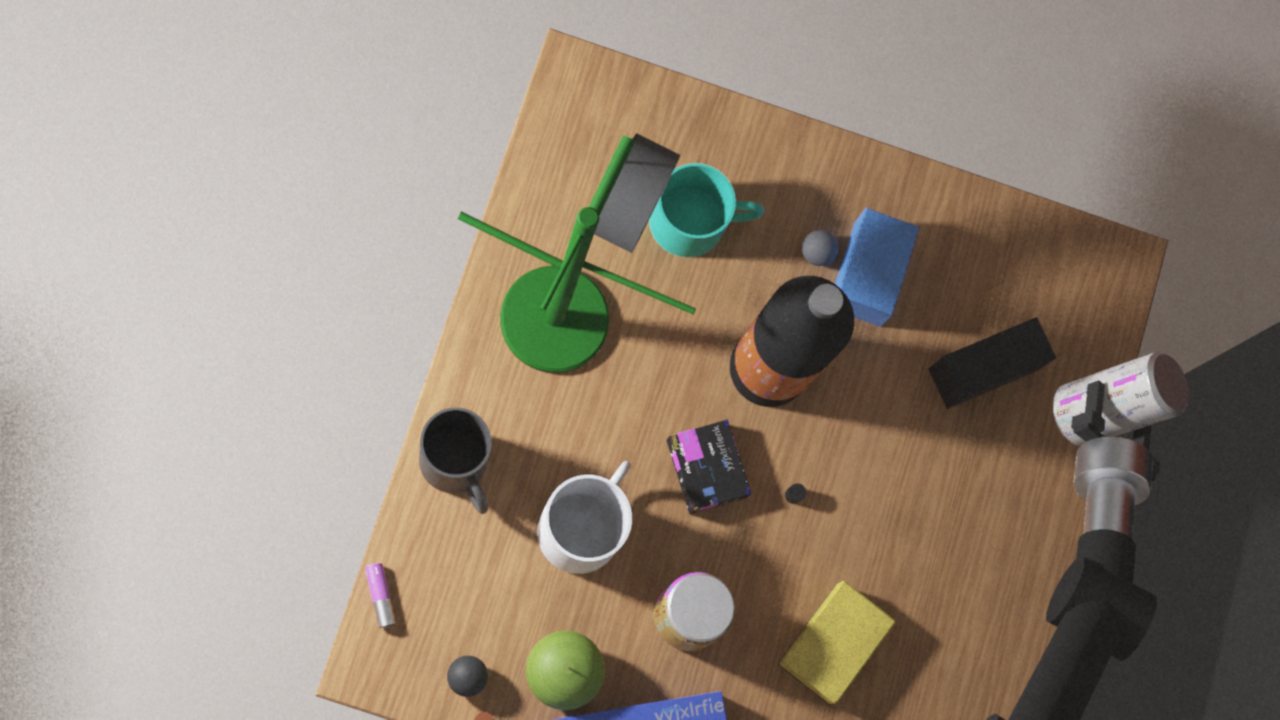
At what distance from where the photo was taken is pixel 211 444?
3.087 meters

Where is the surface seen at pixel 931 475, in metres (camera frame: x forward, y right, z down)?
(2.247, 0.318, 0.126)

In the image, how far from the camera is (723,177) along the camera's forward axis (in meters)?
2.209

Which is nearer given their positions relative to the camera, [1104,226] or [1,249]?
[1104,226]

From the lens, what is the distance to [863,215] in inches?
88.28

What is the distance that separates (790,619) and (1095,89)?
1.505m

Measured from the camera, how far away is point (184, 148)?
3.179 metres

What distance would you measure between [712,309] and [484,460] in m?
0.333

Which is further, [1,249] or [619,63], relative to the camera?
[1,249]

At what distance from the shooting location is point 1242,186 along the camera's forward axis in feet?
11.065

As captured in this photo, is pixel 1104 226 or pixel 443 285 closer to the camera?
pixel 1104 226

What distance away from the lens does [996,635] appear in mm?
2218

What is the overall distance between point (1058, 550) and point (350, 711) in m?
1.219

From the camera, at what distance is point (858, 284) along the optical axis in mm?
2221

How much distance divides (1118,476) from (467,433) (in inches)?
26.73

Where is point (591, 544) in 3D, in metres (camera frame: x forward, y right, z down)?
(2.184, -0.051, 0.196)

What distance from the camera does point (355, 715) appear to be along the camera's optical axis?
9.932 ft
